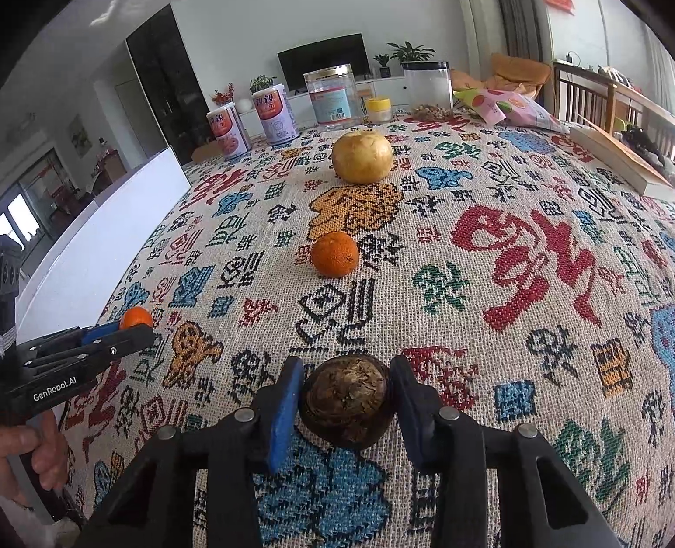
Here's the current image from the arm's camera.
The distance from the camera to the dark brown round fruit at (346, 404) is 9 cm.
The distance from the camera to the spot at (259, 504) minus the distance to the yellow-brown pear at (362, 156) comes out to -15 cm.
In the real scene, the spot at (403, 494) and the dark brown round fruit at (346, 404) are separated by 5 cm, point to point.
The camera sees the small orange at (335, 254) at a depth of 17 cm.
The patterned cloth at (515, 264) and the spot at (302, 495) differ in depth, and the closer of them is the spot at (302, 495).
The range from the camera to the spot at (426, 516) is 7 cm.
